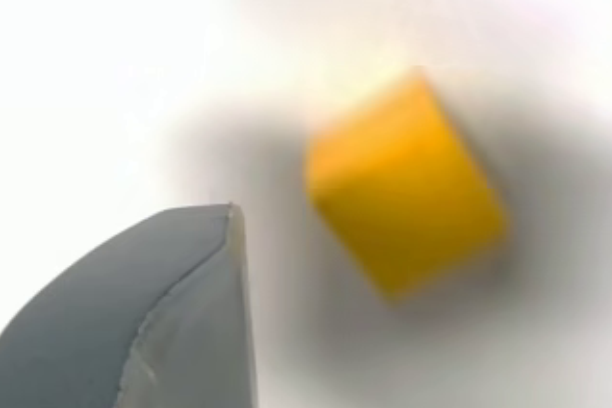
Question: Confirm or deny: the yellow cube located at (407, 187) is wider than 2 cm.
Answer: Yes

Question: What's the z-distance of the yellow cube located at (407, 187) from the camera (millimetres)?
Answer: I'd estimate 195 mm.

